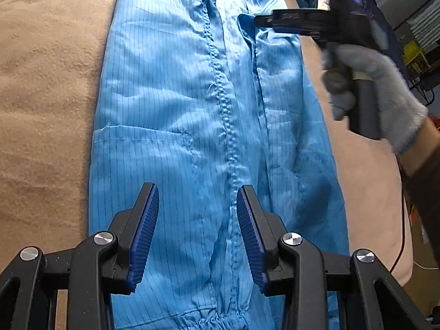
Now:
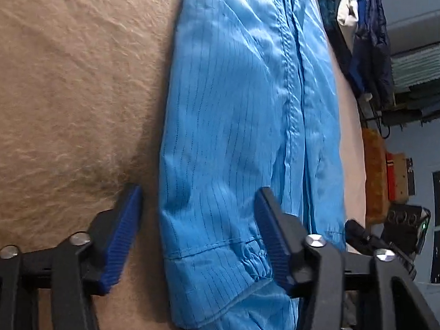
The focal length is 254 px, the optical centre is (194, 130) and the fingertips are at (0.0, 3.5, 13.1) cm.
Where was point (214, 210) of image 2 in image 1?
[150, 294]
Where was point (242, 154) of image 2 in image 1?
[168, 252]
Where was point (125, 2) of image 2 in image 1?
[45, 165]
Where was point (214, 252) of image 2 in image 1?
[152, 324]
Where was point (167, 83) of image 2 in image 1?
[87, 218]
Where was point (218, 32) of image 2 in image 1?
[117, 162]
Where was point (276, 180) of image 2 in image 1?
[219, 256]
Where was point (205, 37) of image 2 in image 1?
[106, 172]
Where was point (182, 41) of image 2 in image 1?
[91, 181]
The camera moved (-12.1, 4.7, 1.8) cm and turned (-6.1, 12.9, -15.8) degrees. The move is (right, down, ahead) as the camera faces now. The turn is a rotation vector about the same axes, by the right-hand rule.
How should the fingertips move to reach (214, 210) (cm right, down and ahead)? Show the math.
Match in image 1: (150, 294)
Lens distortion: too large to triangulate
Estimated depth ≈ 13.8 cm
Right of the camera ≈ 1.1 cm
Down from the camera ≈ 4.6 cm
Offset = (right, down, depth) - fingertips = (1.1, 4.6, 13.8) - (0.0, 3.5, 13.1) = (1.1, 1.1, 0.7) cm
Would the fingertips close on that exact spot? maybe
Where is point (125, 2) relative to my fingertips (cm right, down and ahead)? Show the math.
Match in image 1: (45, 165)
Lens distortion: too large to triangulate
Estimated depth ≈ 13.2 cm
Right of the camera ≈ -4.1 cm
Down from the camera ≈ -7.5 cm
Offset = (right, down, depth) - fingertips = (-4.1, -7.5, 13.2) - (0.0, 3.5, 13.1) = (-4.1, -11.0, 0.1) cm
Would the fingertips close on that exact spot? no
